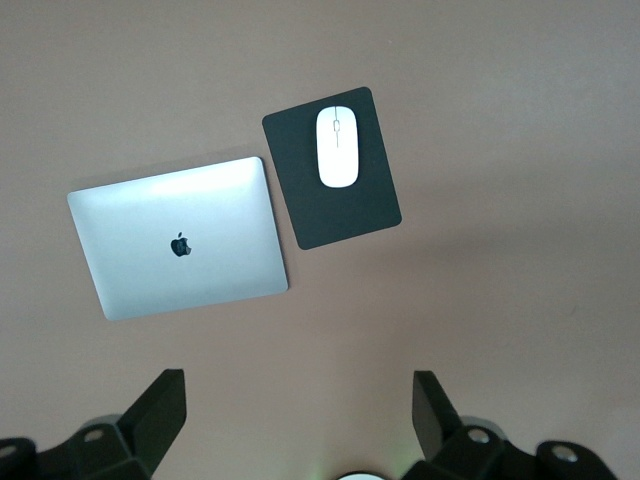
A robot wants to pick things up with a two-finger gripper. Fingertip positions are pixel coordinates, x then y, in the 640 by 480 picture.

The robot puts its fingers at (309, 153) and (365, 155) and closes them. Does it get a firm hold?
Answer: Yes

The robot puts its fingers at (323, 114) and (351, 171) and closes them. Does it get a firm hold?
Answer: No

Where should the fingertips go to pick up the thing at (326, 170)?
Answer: [[311, 148], [363, 147]]

